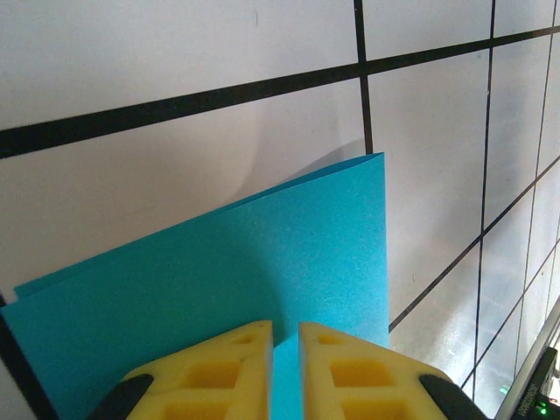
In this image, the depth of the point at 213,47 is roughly 7.0 cm.
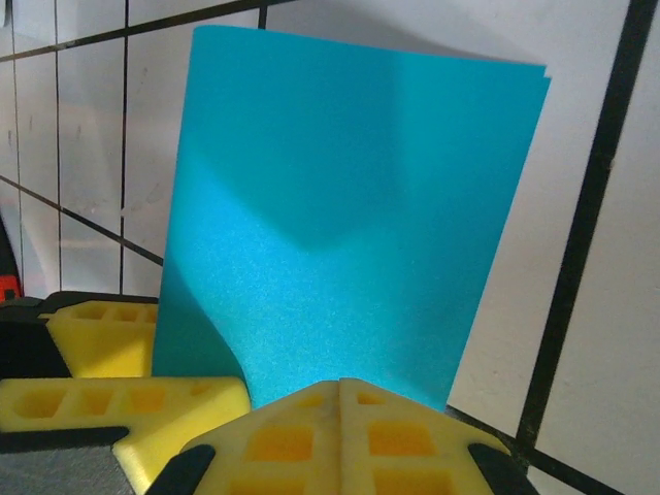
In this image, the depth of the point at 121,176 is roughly 20.5 cm.
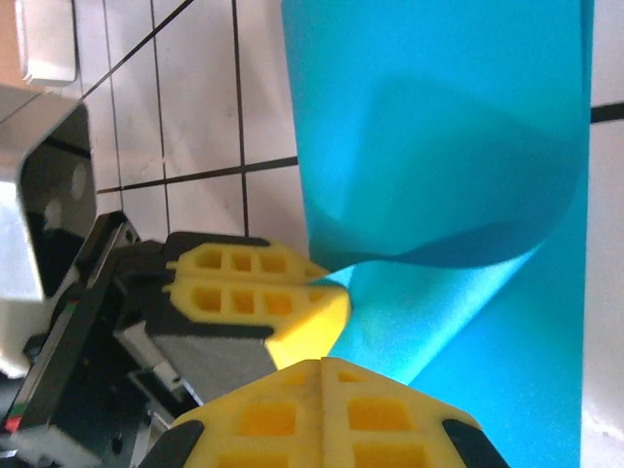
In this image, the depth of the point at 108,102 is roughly 34.3 cm.
